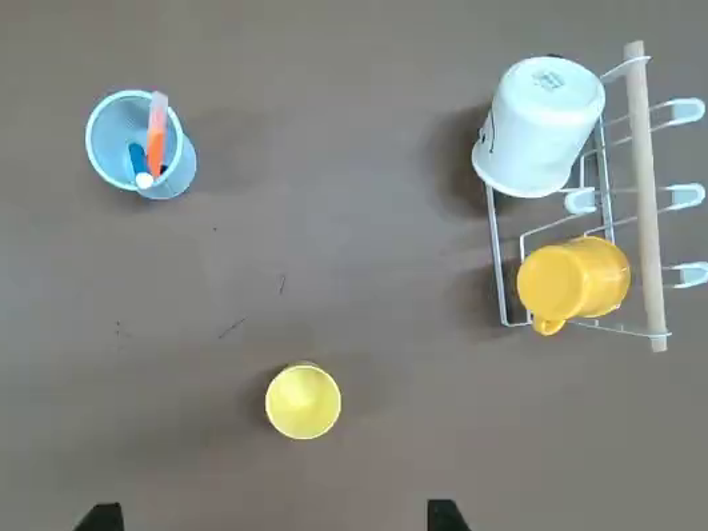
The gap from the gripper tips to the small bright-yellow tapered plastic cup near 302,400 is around 42 cm.
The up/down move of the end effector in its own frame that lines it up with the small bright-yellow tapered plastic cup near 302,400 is 8 cm down.
